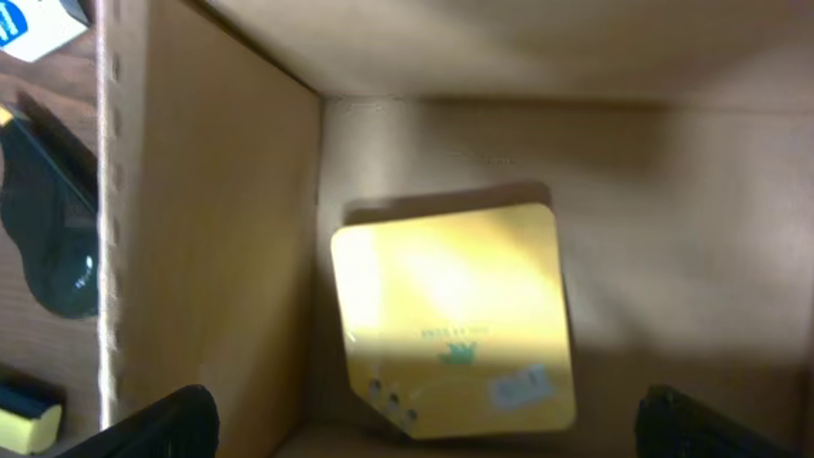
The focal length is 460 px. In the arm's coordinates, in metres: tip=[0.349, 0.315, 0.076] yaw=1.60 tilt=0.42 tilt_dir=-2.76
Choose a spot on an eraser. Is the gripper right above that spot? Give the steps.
Eraser: pixel (33, 26)
Where the gripper would land: (450, 346)
Error right in the image ≈ -0.163 m
Error up in the image ≈ 0.120 m
Image right, in the arm's axes = (cos(yaw), sin(yaw)) = (cos(1.60), sin(1.60)) = (-0.029, 1.000)
Image up, in the arm's axes = (-sin(yaw), cos(yaw)) = (-1.000, -0.029)
Move = error right * image right + error up * image up = -0.163 * (-0.029, 1.000) + 0.120 * (-1.000, -0.029) = (-0.115, -0.166) m
Goal = tip + move = (0.349, 0.315) + (-0.115, -0.166) = (0.234, 0.149) m
Length of the move = sqrt((-0.115)^2 + (-0.166)^2) = 0.202 m
Lined up (within 0.02 m)? 0.202 >= 0.02, so no
